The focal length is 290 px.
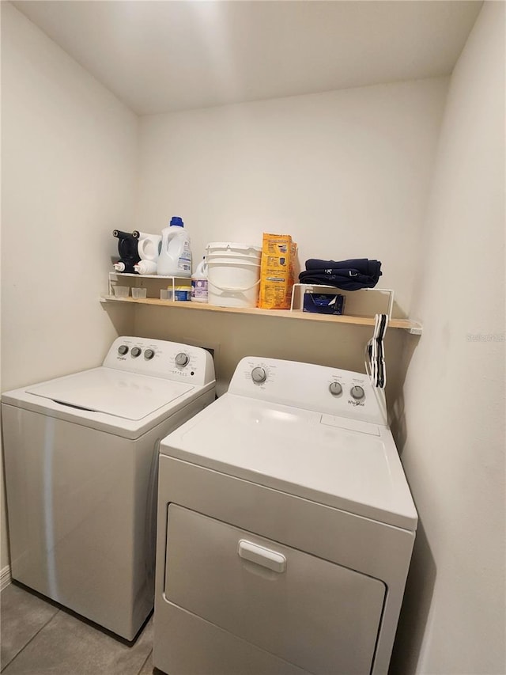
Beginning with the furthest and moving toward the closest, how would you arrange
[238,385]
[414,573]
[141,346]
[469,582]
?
1. [141,346]
2. [238,385]
3. [414,573]
4. [469,582]

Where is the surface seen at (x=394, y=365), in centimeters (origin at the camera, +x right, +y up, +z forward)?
(68, -14, 139)

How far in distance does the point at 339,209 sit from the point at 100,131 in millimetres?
1255

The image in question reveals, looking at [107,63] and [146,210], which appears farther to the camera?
[146,210]

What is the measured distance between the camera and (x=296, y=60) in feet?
3.87

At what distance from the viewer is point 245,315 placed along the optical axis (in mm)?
1573

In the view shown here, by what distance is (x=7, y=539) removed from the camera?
1242 millimetres

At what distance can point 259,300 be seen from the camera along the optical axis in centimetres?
130

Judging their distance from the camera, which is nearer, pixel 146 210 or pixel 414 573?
pixel 414 573

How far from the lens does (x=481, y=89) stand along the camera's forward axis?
805 millimetres

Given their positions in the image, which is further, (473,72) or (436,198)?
(436,198)

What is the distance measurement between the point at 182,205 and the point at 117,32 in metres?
0.70

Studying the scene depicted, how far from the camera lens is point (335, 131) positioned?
135cm

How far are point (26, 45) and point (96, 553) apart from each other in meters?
1.92

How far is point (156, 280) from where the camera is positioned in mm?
1698

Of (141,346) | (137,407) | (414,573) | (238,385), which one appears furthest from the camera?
(141,346)

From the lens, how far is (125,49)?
3.90ft

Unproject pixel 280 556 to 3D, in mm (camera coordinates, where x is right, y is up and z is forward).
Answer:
(72, -578, 757)

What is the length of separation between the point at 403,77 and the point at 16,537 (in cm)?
256

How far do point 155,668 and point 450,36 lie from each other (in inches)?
98.3

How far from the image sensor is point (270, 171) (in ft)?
4.84

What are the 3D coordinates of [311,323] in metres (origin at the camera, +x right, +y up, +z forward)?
(0.30, 0.07, 1.48)

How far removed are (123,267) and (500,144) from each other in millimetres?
1510
